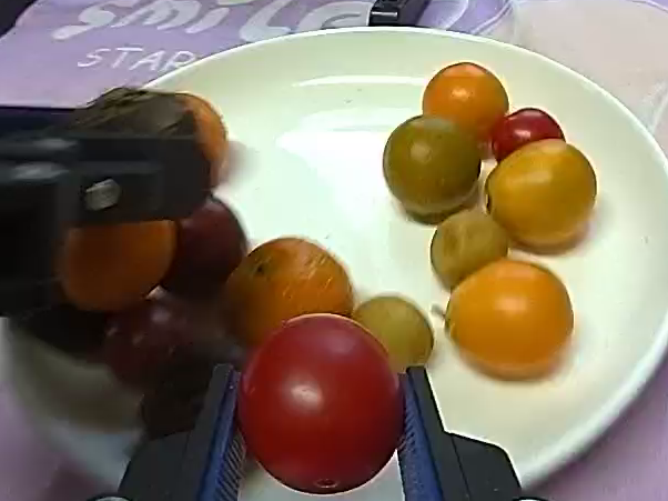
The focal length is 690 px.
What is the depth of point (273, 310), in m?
0.20
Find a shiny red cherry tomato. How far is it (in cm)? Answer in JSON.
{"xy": [320, 399], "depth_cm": 10.3}
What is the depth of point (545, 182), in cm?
22.7
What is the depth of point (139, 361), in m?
0.21
